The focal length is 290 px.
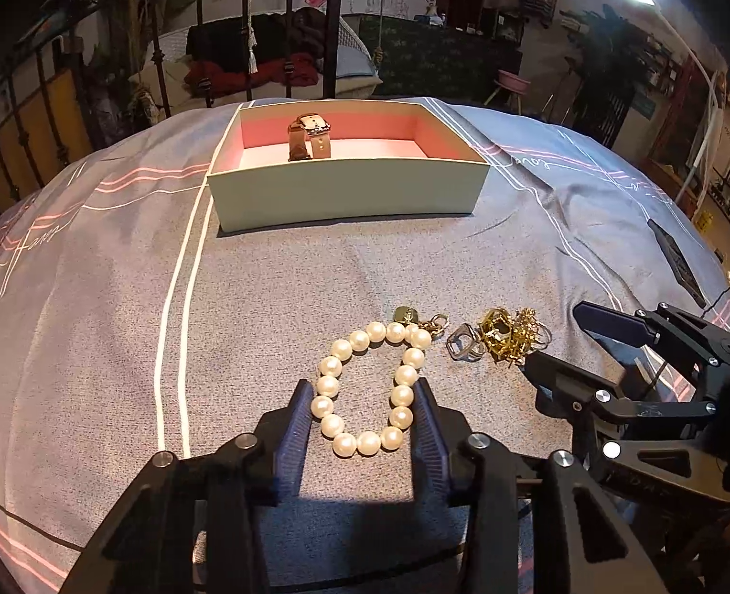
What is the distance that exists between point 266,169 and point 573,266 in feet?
0.762

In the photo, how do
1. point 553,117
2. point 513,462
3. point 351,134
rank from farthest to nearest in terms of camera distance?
point 553,117 > point 351,134 > point 513,462

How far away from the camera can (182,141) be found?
0.832 ft

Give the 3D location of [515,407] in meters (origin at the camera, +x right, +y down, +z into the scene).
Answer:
(0.073, 0.052, 0.120)

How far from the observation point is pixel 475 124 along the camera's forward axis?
0.364 m

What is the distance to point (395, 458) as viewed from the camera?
0.103 meters

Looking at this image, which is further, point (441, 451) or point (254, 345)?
point (254, 345)

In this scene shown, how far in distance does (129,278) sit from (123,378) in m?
0.074

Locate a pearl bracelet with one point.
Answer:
(365, 385)

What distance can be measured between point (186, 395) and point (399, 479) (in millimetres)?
99

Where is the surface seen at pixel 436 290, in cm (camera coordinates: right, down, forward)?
(4.1, -0.4, 16.5)

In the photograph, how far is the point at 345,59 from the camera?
3.536 ft

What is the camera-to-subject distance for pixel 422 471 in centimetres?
10.0

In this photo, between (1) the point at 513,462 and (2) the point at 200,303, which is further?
(2) the point at 200,303

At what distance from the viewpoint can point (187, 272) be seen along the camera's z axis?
0.518ft

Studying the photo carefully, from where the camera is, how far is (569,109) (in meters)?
1.793

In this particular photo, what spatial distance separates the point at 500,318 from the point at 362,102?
0.834ft

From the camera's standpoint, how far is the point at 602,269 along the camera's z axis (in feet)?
0.661
